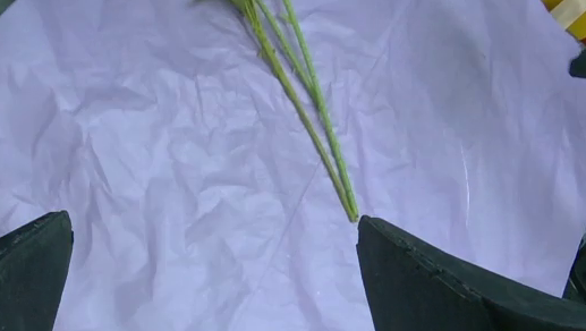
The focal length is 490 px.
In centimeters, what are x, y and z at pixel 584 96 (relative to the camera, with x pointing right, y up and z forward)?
(31.3, 7.5, 58.0)

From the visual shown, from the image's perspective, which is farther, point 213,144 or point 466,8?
point 466,8

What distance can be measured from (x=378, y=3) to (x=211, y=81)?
0.190 m

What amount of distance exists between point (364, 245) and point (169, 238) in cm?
24.4

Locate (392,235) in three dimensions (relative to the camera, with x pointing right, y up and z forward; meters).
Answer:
(0.024, -0.017, 0.125)

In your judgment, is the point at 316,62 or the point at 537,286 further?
the point at 537,286

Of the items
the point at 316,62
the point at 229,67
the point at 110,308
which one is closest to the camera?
the point at 110,308

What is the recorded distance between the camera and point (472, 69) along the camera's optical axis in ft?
1.658

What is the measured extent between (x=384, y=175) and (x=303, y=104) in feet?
0.320

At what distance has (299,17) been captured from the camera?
1.471 feet

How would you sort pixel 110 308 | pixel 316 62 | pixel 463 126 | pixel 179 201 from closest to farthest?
pixel 110 308 → pixel 179 201 → pixel 316 62 → pixel 463 126

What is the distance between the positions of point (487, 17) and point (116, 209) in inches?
16.04

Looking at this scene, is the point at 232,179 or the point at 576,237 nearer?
the point at 232,179

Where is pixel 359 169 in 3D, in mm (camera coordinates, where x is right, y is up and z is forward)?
(57, -3, 445)

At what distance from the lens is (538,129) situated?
1.753 feet

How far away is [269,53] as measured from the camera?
16.50 inches

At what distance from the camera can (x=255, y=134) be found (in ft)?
1.336

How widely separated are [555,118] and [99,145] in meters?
0.461

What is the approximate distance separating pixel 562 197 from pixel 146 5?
0.446 meters

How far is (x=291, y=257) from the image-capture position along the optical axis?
400mm

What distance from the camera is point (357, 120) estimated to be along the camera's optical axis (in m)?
0.452

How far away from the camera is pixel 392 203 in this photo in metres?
0.453

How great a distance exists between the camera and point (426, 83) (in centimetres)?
48.7
